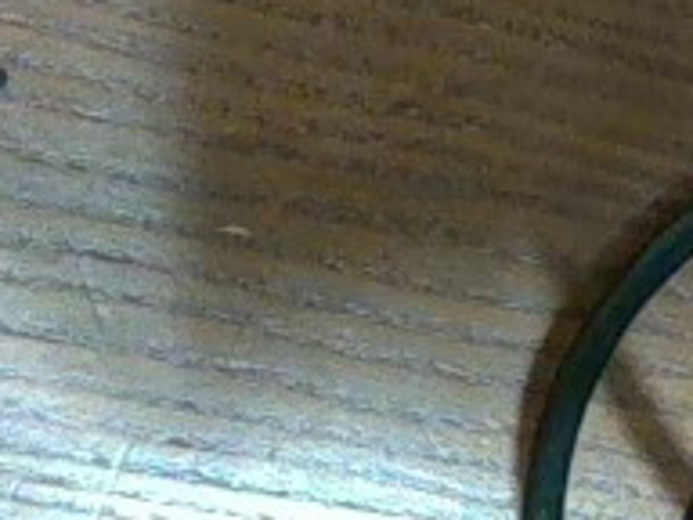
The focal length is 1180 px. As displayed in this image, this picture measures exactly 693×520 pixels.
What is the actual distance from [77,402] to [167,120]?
0.031m

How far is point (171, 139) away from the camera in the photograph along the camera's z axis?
12.5cm

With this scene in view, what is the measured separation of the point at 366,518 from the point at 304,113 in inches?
1.77

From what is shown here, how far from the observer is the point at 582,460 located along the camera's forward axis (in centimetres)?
13.2

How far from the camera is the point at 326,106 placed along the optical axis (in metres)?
0.125

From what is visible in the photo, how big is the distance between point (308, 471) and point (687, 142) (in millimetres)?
55

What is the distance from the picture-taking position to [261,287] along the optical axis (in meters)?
0.128

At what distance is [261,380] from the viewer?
0.130 metres

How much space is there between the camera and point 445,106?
0.125 meters

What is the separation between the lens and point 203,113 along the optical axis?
0.125 metres

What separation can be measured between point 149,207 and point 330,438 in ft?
0.102

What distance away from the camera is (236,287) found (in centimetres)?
12.8

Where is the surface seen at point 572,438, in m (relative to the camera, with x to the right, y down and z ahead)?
(0.025, 0.020, 0.130)

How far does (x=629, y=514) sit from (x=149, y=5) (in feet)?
0.250

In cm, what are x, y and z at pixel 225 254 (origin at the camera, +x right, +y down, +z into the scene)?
(-1.2, -0.1, 12.8)

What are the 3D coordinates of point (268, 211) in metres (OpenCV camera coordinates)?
(-0.007, -0.005, 0.127)

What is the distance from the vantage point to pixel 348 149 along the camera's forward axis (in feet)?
0.411
